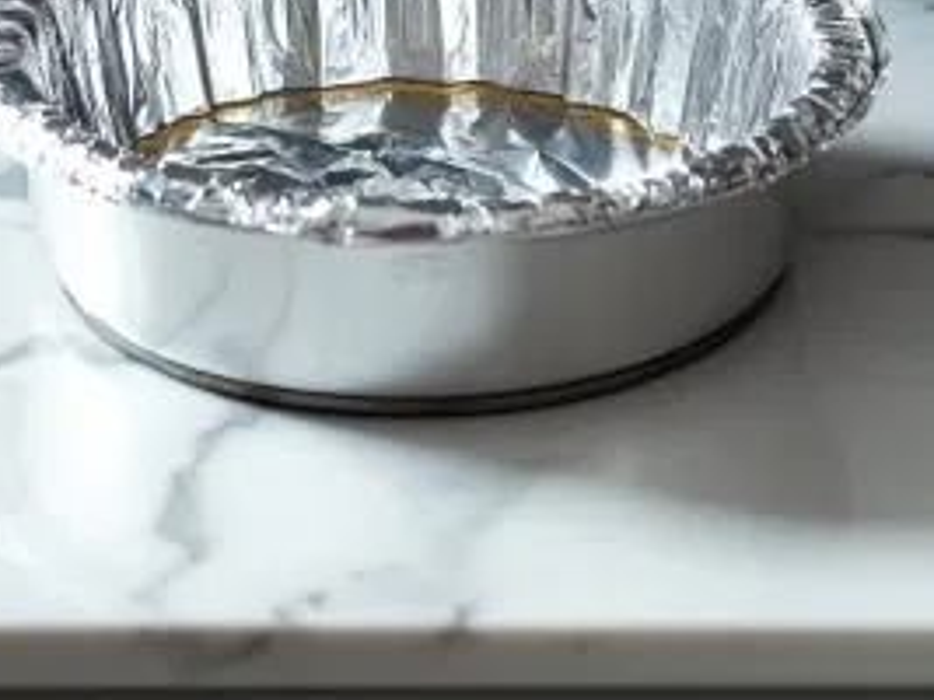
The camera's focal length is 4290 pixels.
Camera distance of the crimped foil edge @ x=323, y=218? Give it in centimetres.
Close to 123.7 centimetres.
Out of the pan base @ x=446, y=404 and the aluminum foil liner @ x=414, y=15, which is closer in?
Should be the pan base.
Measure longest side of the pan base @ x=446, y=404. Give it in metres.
Around 0.198 metres, longest side.
